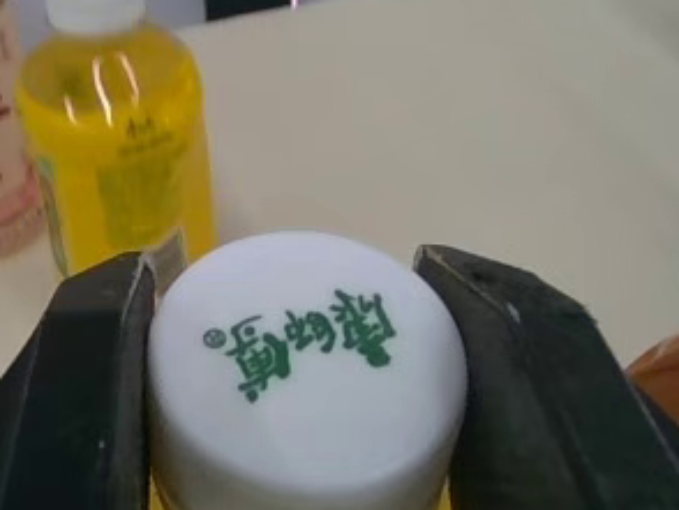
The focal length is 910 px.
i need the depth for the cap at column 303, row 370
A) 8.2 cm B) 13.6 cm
A
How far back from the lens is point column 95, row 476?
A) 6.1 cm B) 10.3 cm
A
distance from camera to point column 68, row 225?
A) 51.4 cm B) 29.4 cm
B
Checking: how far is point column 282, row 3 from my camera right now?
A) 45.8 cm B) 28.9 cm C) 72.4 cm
C
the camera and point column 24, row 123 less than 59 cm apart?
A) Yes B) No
A
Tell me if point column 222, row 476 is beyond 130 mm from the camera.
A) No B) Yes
A
